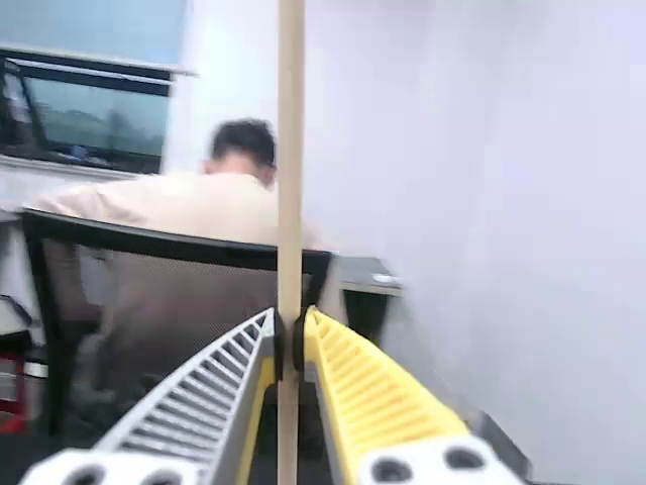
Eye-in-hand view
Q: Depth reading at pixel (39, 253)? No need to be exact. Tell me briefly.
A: The depth of pixel (39, 253) is 0.7 metres.
